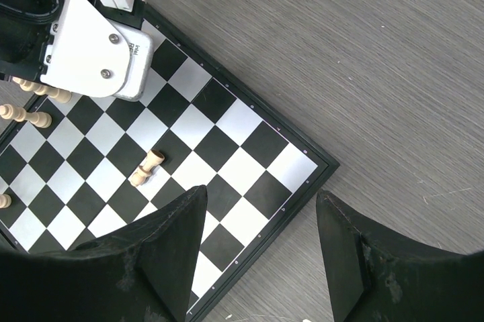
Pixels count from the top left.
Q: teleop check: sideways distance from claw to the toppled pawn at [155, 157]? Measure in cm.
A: 10.8 cm to the left.
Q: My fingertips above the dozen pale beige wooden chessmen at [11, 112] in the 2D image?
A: No.
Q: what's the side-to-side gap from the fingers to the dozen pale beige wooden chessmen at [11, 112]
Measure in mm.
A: 252 mm to the left.
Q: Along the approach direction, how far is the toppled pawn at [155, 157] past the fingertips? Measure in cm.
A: 10.7 cm.
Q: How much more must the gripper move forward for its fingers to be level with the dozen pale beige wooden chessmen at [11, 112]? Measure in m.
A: 0.139 m.
